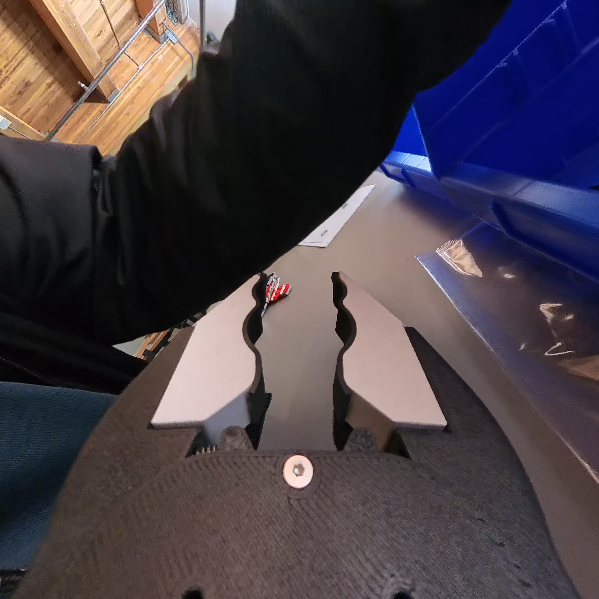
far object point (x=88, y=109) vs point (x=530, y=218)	point (x=88, y=109)
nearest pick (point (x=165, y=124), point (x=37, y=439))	point (x=165, y=124)
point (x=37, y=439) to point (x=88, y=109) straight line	552 cm
